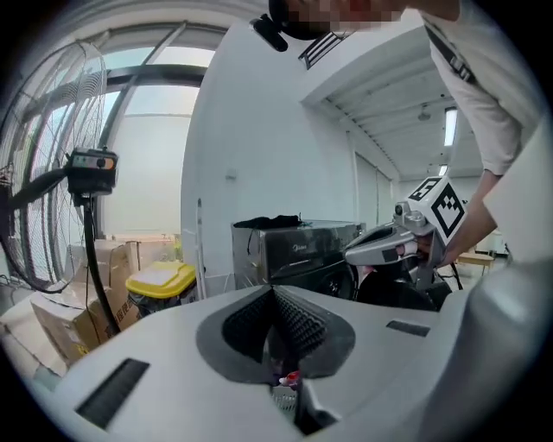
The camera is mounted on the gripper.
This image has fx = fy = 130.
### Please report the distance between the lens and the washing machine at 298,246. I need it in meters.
roughly 0.372 m

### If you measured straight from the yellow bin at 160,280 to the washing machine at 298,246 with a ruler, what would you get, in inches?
roughly 27.4 in

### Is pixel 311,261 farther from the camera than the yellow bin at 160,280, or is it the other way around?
the yellow bin at 160,280

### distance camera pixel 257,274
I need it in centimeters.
roughly 36.9 cm

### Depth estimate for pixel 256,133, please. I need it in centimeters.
roughly 103.9 cm

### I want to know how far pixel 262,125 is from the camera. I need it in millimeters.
roughly 1063 mm

